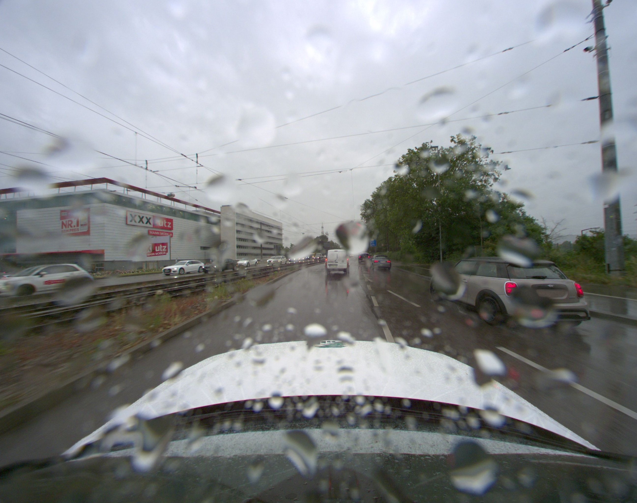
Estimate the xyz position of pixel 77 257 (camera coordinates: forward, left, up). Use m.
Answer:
(72.14, 74.29, -2.19)

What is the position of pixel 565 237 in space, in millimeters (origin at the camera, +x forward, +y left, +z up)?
(12985, -13196, 668)

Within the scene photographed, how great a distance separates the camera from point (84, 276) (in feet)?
44.0

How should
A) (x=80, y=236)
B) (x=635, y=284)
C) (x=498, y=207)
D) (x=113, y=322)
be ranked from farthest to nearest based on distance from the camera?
(x=80, y=236), (x=498, y=207), (x=635, y=284), (x=113, y=322)

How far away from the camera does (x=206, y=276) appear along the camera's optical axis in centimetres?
2117

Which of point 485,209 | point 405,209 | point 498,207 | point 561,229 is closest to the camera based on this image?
point 561,229

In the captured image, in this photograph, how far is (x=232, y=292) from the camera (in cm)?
1021

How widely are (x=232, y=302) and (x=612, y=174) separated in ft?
49.7

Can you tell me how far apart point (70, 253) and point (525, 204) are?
98.0 m

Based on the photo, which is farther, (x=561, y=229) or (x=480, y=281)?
(x=561, y=229)

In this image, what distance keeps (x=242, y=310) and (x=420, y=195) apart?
23.4 meters

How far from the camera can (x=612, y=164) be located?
9517 mm

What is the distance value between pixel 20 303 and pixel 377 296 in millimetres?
14718

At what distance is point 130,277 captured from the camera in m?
29.2

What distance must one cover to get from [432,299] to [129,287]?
16.6 metres

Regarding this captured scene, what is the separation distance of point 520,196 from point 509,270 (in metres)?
23.2

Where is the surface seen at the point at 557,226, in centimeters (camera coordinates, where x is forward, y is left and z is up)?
(1277, -1254, 127)

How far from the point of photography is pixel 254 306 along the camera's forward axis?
270 inches

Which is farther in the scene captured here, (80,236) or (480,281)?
(80,236)

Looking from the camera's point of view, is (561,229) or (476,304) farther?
(561,229)

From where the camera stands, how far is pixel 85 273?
13493 mm

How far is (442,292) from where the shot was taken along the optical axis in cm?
705

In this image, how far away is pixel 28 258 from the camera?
76311 mm
